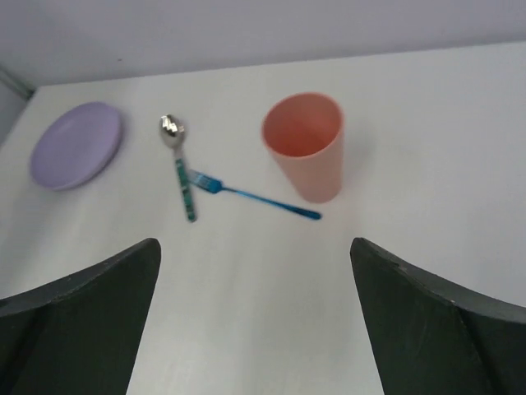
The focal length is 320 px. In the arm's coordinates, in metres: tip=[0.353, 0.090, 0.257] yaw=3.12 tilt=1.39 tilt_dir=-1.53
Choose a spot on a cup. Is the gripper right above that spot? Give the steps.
Cup: pixel (302, 131)
Going straight down, the gripper lands at: (327, 322)
Error right in the picture ≈ 0.002 m
Error up in the picture ≈ 0.197 m
Picture right, in the arm's axes = (cos(yaw), sin(yaw)) = (cos(3.12), sin(3.12)) = (-1.000, 0.022)
Picture up, in the arm's axes = (-sin(yaw), cos(yaw)) = (-0.022, -1.000)
Move = error right * picture right + error up * picture up = 0.002 * (-1.000, 0.022) + 0.197 * (-0.022, -1.000) = (-0.006, -0.197) m
Goal = tip + move = (0.353, 0.090) + (-0.006, -0.197) = (0.347, -0.107) m
Distance to move = sqrt((-0.006)^2 + (-0.197)^2) = 0.197 m
Lined up (within 0.02 m)? 0.197 >= 0.02, so no
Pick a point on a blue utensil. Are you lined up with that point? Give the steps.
Blue utensil: pixel (212, 185)
Going straight down, the gripper lands at: (327, 322)
Error right in the picture ≈ -0.151 m
Error up in the picture ≈ 0.199 m
Picture right, in the arm's axes = (cos(yaw), sin(yaw)) = (cos(3.12), sin(3.12)) = (-1.000, 0.022)
Picture up, in the arm's axes = (-sin(yaw), cos(yaw)) = (-0.022, -1.000)
Move = error right * picture right + error up * picture up = -0.151 * (-1.000, 0.022) + 0.199 * (-0.022, -1.000) = (0.147, -0.202) m
Goal = tip + move = (0.353, 0.090) + (0.147, -0.202) = (0.500, -0.112) m
Distance to move = sqrt(0.147^2 + (-0.202)^2) = 0.250 m
Lined up (within 0.02 m)? 0.250 >= 0.02, so no
